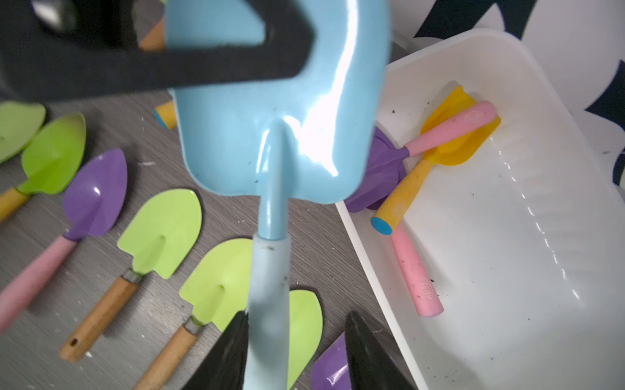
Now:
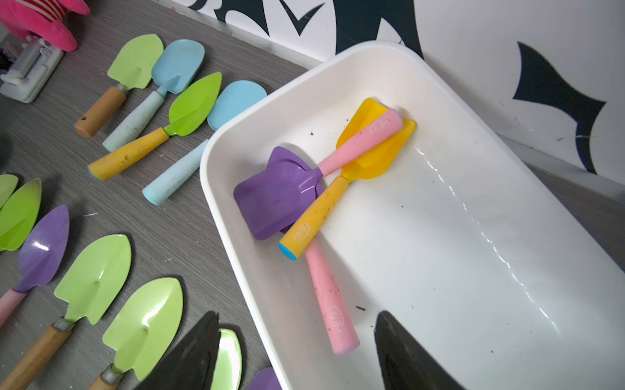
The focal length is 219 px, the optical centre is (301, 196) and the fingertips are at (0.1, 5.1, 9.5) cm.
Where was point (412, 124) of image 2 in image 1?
[497, 119]
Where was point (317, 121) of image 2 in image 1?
[401, 100]
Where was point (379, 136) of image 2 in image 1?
[470, 126]
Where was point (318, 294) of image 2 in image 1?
[406, 266]
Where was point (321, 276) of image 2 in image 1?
[409, 250]
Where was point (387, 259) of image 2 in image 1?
[456, 241]
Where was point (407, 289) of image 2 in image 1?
[470, 267]
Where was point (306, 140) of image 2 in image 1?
[388, 118]
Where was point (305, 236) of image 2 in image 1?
[401, 213]
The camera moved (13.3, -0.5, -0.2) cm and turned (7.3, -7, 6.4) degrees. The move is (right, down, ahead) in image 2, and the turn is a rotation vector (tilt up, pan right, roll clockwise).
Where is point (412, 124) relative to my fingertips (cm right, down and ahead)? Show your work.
Same point in image 1: (497, 119)
Lens distortion: small
With the camera's turn undone = (497, 119) rotated by (-7.3, 7, -6.4) degrees = (531, 117)
Parallax in x = 531 - 412 = 119 px
Pixels from centre = 531 - 301 = 230 px
Depth = (focal length * move right - pixels from centre * move ahead) / parallax = (219 * 13.3 - 230 * (-0.2)) / 119 = (2912.7 - (-46)) / 119 = 2958.7 / 119 = 24.9 cm
Right of the camera: about 12.7 cm
Down from the camera: about -7.6 cm
Offset = (right, down, depth) - fingertips = (12.7, -7.6, 24.9) - (0.1, 5.1, 9.5) = (12.6, -12.7, 15.4) cm
Between the fingers? no
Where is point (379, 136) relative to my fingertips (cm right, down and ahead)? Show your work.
Same point in image 1: (470, 126)
Lens distortion: small
With the camera's turn undone = (470, 126) rotated by (-7.3, 7, -6.4) degrees = (501, 129)
Parallax in x = 501 - 379 = 122 px
Pixels from centre = 501 - 301 = 200 px
Depth = (focal length * move right - pixels from centre * move ahead) / parallax = (219 * 13.3 - 200 * (-0.2)) / 122 = (2912.7 - (-40)) / 122 = 2952.7 / 122 = 24.2 cm
Right of the camera: about 8.6 cm
Down from the camera: about -6.2 cm
Offset = (right, down, depth) - fingertips = (8.6, -6.2, 24.2) - (0.1, 5.1, 9.5) = (8.5, -11.3, 14.7) cm
Between the fingers? no
